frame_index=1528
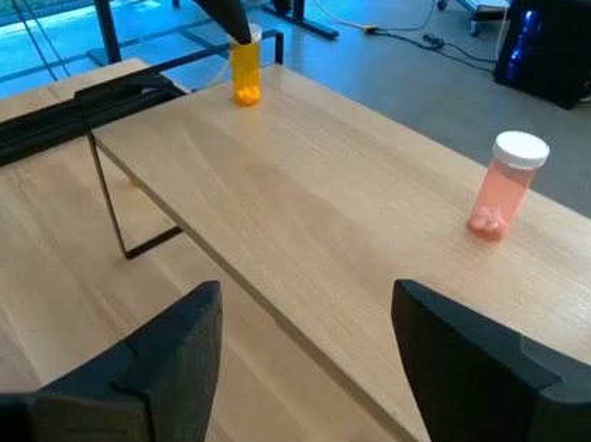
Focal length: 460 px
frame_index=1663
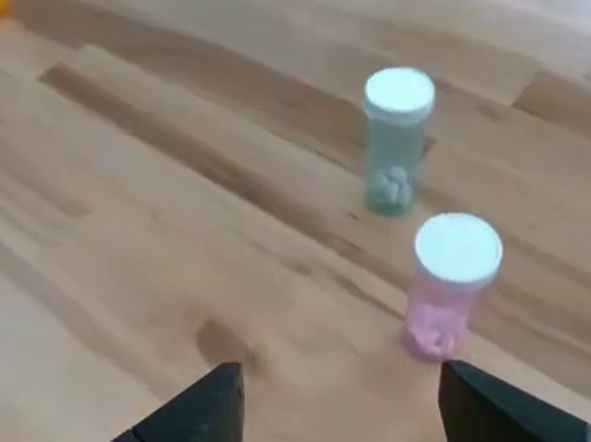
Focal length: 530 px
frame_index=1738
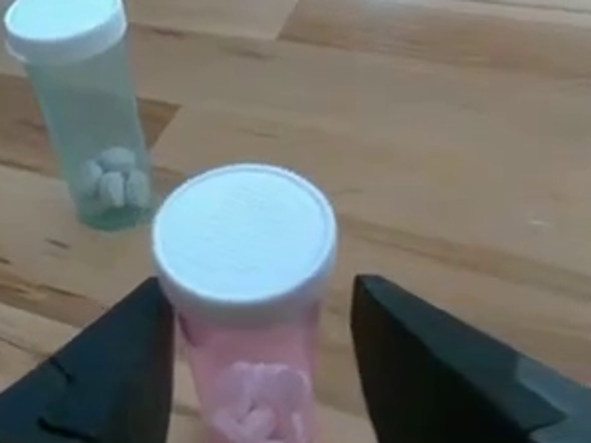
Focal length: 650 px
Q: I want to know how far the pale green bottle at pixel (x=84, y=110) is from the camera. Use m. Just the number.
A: 0.150
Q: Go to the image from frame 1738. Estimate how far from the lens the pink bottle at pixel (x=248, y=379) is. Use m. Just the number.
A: 0.100
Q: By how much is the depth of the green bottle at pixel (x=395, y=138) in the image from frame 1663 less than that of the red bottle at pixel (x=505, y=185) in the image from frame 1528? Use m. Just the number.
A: 0.046
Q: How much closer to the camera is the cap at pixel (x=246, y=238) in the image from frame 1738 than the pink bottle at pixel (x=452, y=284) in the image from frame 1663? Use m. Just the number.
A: 0.066
